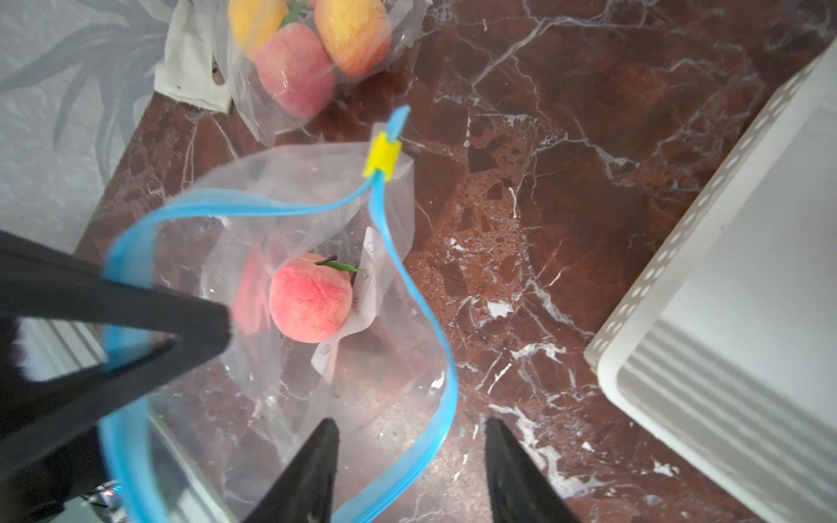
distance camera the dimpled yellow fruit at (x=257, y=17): 29.5 centimetres
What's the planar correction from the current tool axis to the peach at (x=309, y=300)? 8.3 centimetres left / 4.5 centimetres down
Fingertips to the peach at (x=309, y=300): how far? 16.8 centimetres
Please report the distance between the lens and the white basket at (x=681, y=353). 21.9 centimetres
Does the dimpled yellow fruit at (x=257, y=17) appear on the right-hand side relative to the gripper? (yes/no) No
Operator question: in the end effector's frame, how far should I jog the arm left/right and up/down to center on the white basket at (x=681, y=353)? 20.3 centimetres right / 6.6 centimetres down
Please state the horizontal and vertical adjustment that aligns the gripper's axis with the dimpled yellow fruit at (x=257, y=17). 15.5 centimetres left / 16.3 centimetres up
